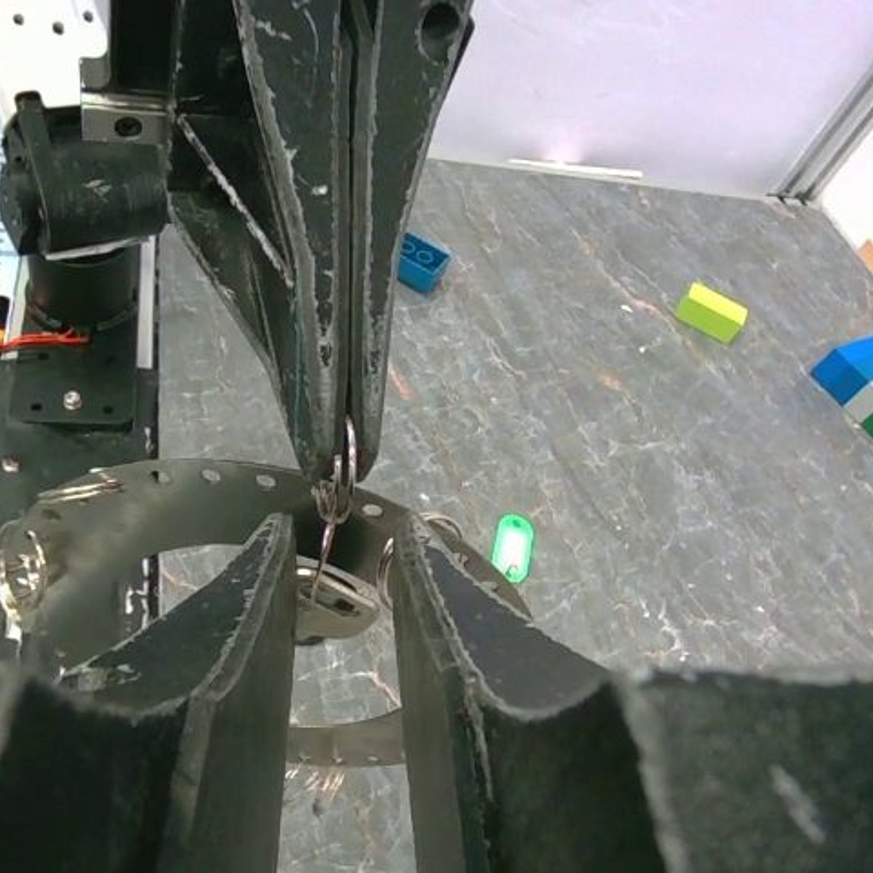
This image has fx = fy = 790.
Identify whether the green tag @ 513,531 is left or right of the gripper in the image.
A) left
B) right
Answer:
B
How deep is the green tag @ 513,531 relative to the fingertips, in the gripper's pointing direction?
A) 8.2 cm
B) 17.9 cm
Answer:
B
